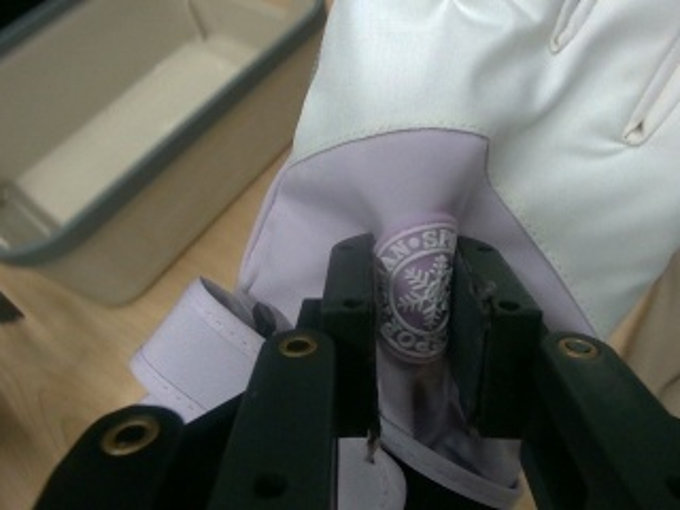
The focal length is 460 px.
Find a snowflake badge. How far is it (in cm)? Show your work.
Pixel: (417, 251)
Opposite edges: (416, 228), (416, 360)
Size in the image = 360 - 228 = 132 px
Real size ≈ 2.7 cm
Depth = focal length * real size / size in the image = 460 * 2.7 / 132 = 9.4 cm
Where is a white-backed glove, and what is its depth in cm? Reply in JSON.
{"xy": [538, 126], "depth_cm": 10.1}
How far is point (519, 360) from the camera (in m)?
0.075
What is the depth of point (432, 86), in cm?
9.4
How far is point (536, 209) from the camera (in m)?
0.107
